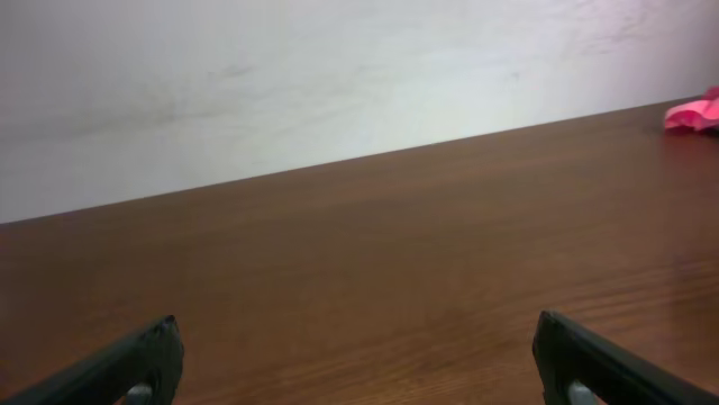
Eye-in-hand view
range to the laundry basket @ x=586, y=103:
Not found.
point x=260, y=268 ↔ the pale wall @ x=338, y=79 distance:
0.323 meters.
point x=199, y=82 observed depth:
0.533 meters.
